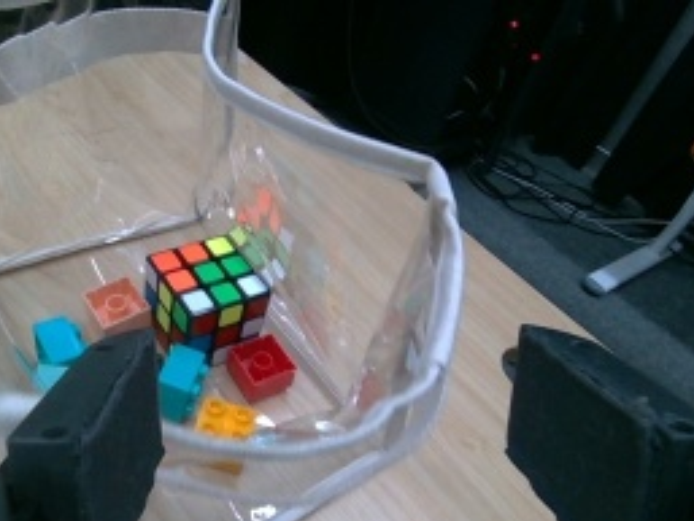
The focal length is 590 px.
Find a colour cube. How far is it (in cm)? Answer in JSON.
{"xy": [209, 292], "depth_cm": 34.0}
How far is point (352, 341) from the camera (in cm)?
41.5
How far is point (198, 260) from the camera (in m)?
0.35
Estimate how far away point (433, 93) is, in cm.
165.0
